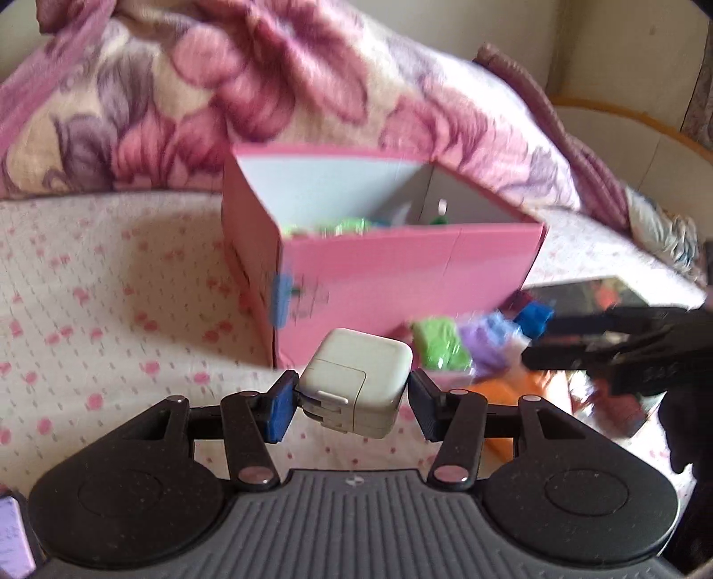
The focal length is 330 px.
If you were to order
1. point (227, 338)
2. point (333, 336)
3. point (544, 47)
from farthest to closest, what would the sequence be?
point (544, 47)
point (227, 338)
point (333, 336)

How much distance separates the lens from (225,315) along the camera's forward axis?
0.876 ft

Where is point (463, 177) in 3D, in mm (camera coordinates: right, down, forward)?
(139, -153, 389)

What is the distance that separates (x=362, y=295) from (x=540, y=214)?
2.209ft

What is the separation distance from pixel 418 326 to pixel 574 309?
0.687 feet

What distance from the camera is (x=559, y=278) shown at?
1.484 feet

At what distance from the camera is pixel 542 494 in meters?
0.05

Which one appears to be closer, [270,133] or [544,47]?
[270,133]

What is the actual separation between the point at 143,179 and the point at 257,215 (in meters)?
0.36

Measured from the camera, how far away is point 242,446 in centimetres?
6.8

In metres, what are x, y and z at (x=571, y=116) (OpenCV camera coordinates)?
(1.036, -0.860, 1.157)

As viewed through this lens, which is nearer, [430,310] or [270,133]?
[430,310]

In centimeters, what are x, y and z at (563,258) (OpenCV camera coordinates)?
(38.0, -6.9, 51.7)

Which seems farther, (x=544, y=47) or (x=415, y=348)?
(x=544, y=47)

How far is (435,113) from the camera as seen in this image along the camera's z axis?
49.1 centimetres

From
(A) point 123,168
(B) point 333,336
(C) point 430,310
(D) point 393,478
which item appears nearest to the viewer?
(D) point 393,478

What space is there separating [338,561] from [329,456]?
15.6 centimetres

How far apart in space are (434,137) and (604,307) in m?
0.38

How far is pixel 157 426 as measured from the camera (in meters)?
0.07

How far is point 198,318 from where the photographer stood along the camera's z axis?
25.7 cm

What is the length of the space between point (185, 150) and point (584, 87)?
5.888 ft

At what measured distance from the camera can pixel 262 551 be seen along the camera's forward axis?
41mm

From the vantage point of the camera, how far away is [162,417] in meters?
0.08
